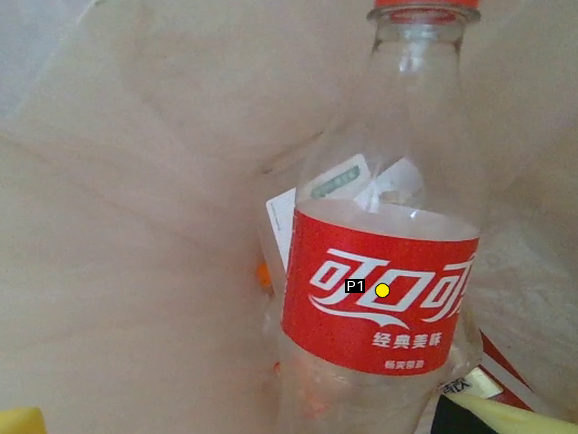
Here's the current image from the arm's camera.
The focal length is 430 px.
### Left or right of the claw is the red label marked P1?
right

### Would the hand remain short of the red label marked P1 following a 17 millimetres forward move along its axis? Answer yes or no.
yes

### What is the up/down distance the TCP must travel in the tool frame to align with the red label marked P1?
up 10 millimetres

